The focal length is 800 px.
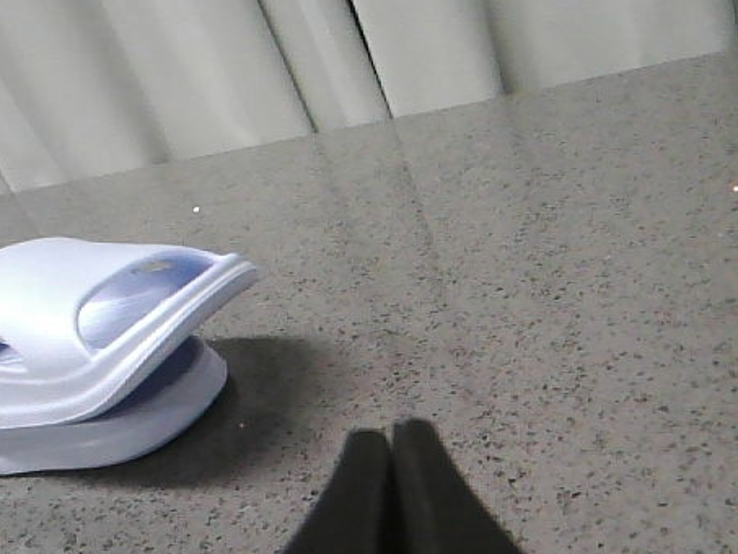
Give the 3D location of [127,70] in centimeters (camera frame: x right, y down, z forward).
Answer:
(-22.1, -18.9, 74.0)

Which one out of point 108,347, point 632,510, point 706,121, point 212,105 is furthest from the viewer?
point 212,105

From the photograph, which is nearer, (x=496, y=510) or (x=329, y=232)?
(x=496, y=510)

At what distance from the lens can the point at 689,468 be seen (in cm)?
25.0

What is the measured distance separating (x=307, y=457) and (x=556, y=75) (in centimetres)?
40.0

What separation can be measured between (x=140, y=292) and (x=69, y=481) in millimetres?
98

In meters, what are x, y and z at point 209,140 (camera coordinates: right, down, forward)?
(-0.148, -0.126, 0.744)

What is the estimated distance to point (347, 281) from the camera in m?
0.436

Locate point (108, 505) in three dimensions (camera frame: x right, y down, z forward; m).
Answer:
(-0.107, 0.094, 0.335)

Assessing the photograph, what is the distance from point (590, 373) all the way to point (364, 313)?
0.131 meters

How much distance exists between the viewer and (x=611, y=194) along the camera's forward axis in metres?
0.420

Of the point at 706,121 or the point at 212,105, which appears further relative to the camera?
the point at 212,105

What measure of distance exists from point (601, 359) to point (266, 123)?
46.1 centimetres

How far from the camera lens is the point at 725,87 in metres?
0.489

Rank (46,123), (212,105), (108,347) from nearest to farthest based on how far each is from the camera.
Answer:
(108,347) < (212,105) < (46,123)

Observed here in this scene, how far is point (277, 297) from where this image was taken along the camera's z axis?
1.463ft

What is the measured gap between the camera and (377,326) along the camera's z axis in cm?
38.4

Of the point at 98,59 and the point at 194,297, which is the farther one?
the point at 98,59

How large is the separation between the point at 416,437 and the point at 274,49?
0.599 metres

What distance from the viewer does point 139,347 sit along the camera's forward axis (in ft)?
0.947

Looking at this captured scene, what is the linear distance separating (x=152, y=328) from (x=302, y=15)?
412mm

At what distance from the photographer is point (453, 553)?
0.262 feet

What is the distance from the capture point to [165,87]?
2.403ft
